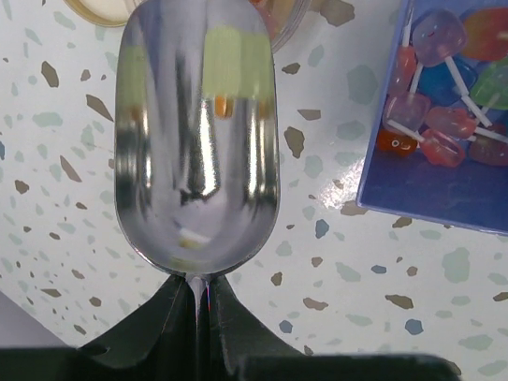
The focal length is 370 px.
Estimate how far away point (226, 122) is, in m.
0.118
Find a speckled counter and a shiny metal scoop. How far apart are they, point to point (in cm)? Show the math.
Speckled counter: at (27, 200), depth ~ 36.1 cm
Shiny metal scoop: at (195, 144), depth ~ 11.8 cm
Difference in the image plane ~ 18.4 cm
Depth difference = 36.1 - 11.8 = 24.3 cm
Total distance = sqrt(difference in the image plane**2 + depth difference**2) = sqrt(18.4**2 + 24.3**2) = 30.5 cm
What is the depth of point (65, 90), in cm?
27.3
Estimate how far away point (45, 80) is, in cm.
27.5
